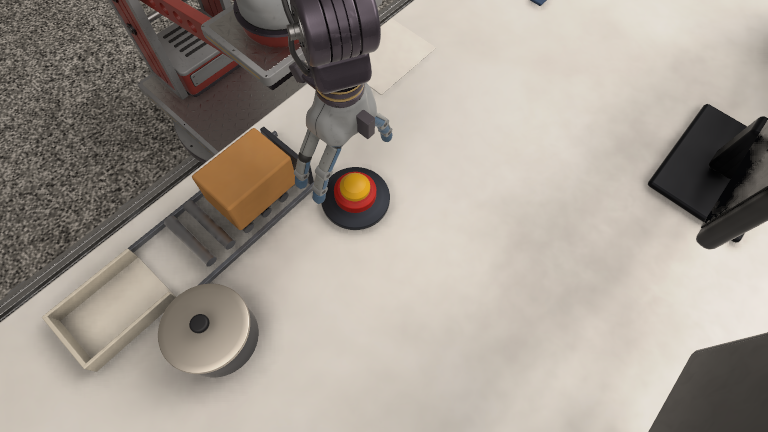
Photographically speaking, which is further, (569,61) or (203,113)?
(203,113)

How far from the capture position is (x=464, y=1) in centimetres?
105.3

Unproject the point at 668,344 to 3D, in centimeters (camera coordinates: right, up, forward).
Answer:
(45.6, -20.6, 72.5)

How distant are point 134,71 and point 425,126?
1558mm

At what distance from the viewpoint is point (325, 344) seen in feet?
2.314

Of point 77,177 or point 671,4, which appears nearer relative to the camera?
point 671,4

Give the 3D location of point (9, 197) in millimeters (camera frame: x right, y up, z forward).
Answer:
(-1339, 66, 1616)

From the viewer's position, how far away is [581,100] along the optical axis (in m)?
0.937

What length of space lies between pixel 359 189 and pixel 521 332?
0.351 m

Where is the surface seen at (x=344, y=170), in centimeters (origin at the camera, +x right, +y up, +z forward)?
(-7.2, 8.3, 82.6)

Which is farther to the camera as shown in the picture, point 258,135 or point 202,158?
point 202,158

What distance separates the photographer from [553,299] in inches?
29.54

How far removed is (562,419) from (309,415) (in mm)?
374

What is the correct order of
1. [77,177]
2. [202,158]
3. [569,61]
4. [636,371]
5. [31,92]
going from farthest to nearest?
[31,92] → [77,177] → [202,158] → [569,61] → [636,371]

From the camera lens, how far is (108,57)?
1914 mm

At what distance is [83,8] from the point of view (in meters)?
2.032

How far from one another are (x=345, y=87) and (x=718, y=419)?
0.506 metres

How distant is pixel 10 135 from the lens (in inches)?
68.05

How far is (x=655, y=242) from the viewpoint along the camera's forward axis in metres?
0.802

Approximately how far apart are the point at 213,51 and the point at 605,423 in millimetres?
1411

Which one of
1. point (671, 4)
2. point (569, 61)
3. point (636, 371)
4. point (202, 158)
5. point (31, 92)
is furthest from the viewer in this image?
point (31, 92)

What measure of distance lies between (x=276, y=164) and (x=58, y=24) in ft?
6.377

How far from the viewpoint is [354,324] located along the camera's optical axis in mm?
720
